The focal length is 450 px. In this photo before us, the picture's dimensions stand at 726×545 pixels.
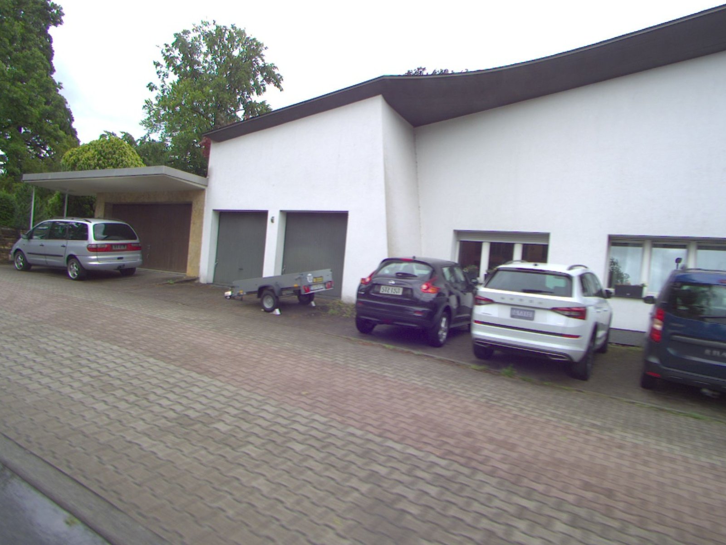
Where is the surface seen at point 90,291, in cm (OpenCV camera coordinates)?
(-643, 45, 1086)

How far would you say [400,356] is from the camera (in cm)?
716

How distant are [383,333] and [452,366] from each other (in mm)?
2350

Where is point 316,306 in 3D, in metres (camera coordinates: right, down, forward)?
(-1.15, 0.81, 11.13)

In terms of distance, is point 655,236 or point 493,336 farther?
point 655,236

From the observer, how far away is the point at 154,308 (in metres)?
9.38

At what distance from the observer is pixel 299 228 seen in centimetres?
1284

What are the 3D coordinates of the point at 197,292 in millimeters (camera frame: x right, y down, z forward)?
(-4442, 523, 12263)

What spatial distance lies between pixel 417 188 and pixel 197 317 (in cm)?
689

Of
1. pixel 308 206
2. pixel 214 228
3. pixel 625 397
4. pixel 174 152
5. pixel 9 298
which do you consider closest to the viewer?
pixel 625 397

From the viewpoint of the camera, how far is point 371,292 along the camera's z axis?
8.19m

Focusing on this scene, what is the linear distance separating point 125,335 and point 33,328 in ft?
4.24

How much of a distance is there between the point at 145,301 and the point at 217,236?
15.6ft

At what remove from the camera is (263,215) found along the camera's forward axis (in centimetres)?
1359

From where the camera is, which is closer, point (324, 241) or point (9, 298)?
point (9, 298)

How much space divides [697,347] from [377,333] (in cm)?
520

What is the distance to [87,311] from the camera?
27.3 feet

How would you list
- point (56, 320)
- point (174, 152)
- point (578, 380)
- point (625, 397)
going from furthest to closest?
point (174, 152) → point (56, 320) → point (578, 380) → point (625, 397)

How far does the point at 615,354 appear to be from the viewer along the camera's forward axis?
28.6ft

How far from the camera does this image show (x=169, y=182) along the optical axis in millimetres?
14146

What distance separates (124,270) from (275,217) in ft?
18.7

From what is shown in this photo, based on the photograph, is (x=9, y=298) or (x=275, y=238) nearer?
(x=9, y=298)

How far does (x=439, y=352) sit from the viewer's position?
765cm
